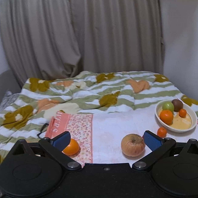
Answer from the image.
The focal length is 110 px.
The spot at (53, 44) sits 1206 mm from the camera.
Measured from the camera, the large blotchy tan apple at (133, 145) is 280 mm away.
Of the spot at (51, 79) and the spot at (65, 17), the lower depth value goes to the spot at (65, 17).
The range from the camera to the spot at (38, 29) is 1054 mm.
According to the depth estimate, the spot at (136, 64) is 1493 mm from the camera.
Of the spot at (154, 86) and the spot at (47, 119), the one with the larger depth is the spot at (154, 86).
